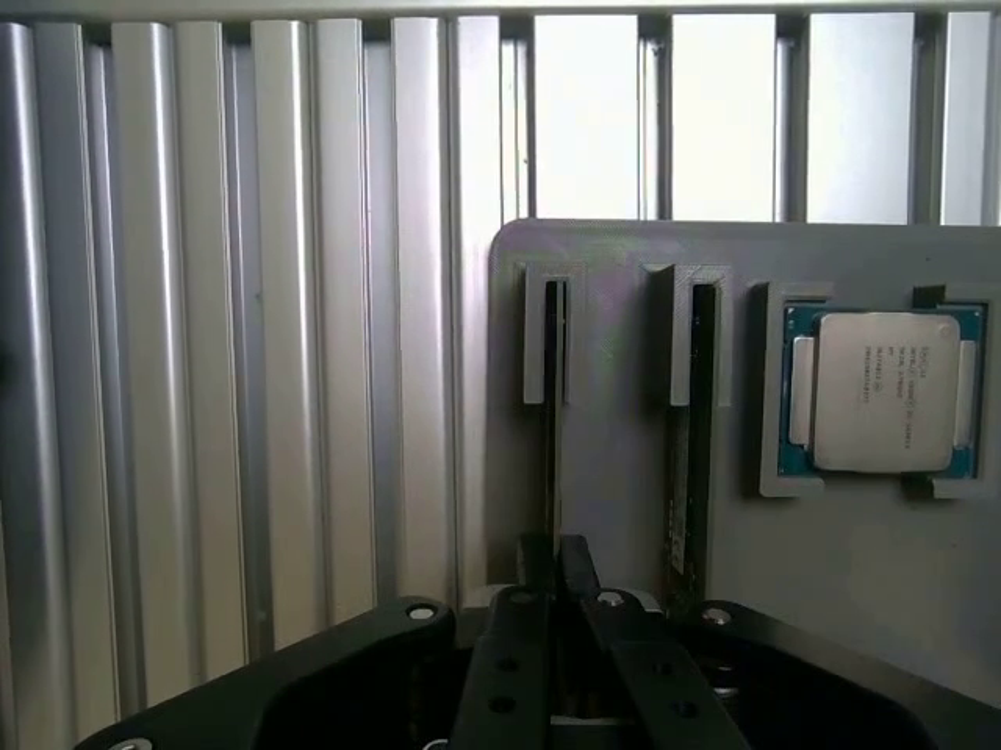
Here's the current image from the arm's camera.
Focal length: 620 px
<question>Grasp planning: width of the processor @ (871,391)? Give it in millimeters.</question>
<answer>51 millimeters.</answer>
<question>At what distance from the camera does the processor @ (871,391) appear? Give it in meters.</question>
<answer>0.159 meters.</answer>
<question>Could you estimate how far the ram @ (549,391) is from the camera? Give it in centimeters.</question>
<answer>15.7 centimeters.</answer>
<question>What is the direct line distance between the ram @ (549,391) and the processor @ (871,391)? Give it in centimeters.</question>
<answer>8.4 centimeters.</answer>
